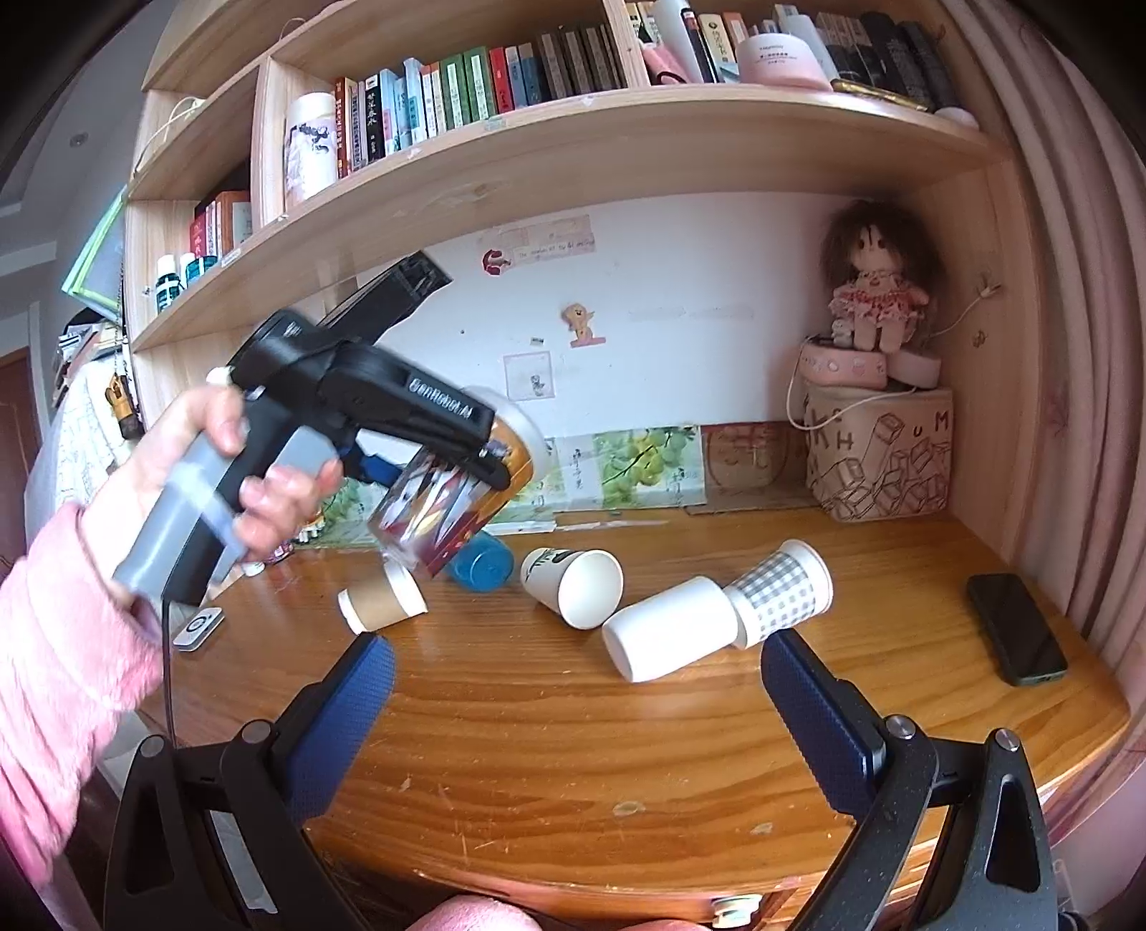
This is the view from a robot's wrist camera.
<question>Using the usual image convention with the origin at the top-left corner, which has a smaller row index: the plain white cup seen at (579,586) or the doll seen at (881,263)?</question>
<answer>the doll</answer>
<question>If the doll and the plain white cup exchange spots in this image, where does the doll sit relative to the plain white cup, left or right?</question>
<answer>left</answer>
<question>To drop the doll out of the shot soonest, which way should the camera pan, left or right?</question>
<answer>left</answer>
